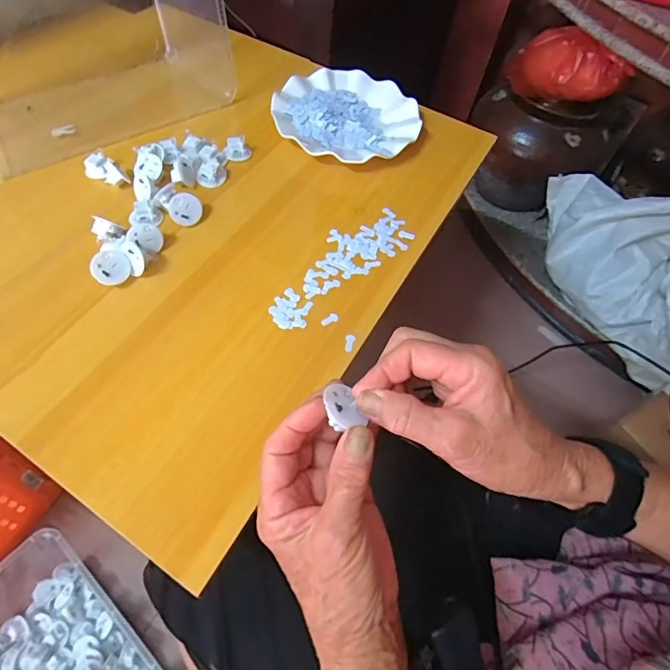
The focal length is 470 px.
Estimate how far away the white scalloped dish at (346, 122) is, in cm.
60.0
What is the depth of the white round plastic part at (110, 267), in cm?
42.7
